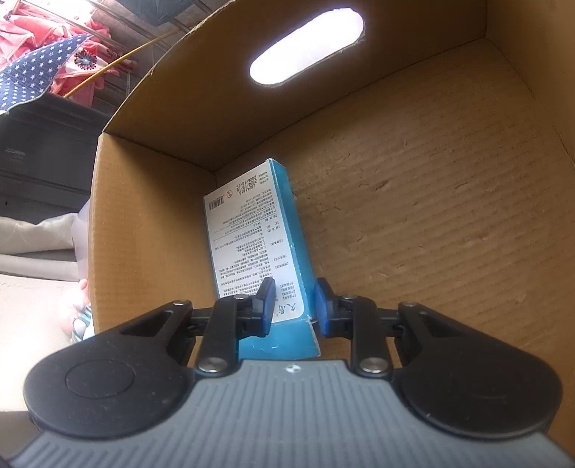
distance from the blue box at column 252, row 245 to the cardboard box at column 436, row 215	104 millimetres.
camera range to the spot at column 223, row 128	182 millimetres.
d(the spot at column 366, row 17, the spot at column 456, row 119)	81 millimetres.
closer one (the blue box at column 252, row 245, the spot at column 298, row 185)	The blue box at column 252, row 245.
